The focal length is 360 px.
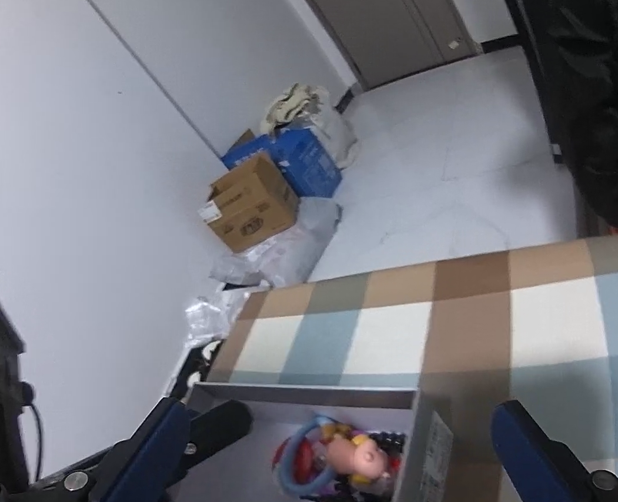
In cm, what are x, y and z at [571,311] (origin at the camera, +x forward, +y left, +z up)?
(18.5, -16.7, -3.4)

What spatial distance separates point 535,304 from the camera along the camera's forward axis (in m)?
0.21

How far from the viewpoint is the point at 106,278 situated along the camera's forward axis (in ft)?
3.09

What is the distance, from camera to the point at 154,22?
1168 mm

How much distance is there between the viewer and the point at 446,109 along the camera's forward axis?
150.9 cm

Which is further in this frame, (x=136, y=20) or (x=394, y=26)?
(x=394, y=26)

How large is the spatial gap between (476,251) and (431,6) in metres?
1.83

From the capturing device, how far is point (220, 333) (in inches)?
42.93

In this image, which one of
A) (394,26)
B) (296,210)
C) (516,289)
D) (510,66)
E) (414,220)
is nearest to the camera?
(516,289)

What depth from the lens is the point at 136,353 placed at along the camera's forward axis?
3.174 ft

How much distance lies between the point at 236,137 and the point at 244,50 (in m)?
0.54

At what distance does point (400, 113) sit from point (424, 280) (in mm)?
1673

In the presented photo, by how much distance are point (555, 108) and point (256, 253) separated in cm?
96.2

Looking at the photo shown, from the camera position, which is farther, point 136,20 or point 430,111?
point 430,111

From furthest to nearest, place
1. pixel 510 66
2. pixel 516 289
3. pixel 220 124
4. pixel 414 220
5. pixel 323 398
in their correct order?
pixel 510 66, pixel 220 124, pixel 414 220, pixel 516 289, pixel 323 398

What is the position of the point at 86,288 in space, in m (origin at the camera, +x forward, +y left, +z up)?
(0.884, 0.633, -0.084)

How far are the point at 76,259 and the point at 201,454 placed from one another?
97.0 centimetres

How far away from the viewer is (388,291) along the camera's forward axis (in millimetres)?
300

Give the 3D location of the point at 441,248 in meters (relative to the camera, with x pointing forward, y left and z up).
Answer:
(0.908, -0.345, 0.010)

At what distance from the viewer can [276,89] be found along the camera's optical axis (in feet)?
5.69

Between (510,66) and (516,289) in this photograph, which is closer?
(516,289)

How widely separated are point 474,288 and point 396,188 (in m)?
1.03

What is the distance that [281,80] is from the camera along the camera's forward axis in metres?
1.79
